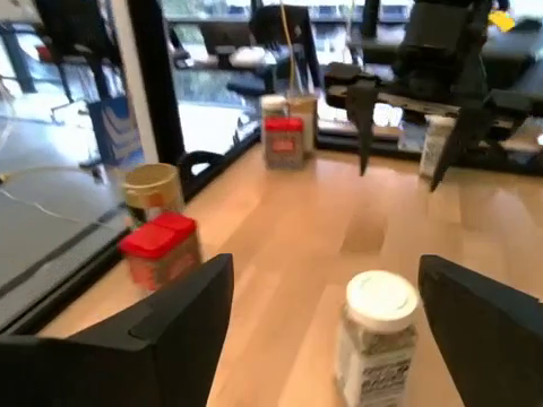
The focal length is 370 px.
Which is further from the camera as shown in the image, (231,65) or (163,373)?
(231,65)

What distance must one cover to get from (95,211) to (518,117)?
2362 mm

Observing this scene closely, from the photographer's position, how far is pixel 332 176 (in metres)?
0.62

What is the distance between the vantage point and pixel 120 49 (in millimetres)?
1287

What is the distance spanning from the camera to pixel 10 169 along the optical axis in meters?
2.85

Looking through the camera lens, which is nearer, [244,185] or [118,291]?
[118,291]

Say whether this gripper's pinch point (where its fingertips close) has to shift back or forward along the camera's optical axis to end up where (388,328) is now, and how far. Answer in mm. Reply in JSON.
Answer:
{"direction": "forward", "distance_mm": 110}

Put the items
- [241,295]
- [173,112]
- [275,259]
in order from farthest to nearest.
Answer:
[173,112]
[275,259]
[241,295]

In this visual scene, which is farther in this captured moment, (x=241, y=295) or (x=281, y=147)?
(x=281, y=147)

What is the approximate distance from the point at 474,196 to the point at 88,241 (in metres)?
1.96

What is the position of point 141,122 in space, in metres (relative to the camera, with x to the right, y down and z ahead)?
(-0.498, -0.311, 1.426)

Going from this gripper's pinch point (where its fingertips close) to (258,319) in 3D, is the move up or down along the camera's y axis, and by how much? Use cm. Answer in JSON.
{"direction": "down", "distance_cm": 9.3}

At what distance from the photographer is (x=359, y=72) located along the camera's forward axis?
342mm

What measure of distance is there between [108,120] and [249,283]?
2.72 metres

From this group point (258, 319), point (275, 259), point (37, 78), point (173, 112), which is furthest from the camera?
point (37, 78)

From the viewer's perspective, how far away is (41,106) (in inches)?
155.83

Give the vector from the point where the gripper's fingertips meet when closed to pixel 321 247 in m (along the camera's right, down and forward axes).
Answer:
(0.049, 0.034, 0.343)

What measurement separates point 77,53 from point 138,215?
2462mm

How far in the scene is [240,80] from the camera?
2.98m

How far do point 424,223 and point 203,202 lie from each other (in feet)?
1.05

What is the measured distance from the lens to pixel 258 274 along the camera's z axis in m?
0.41

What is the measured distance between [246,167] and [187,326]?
1.955 ft

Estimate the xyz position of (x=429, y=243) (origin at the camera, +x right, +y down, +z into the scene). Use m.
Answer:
(0.197, 0.050, 0.450)

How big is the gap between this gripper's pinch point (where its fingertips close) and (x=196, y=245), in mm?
280

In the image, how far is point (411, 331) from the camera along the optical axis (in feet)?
0.75

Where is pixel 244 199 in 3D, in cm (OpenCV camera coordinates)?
(-4.0, -0.6, 56.4)

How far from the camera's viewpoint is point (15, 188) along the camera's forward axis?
8.443ft
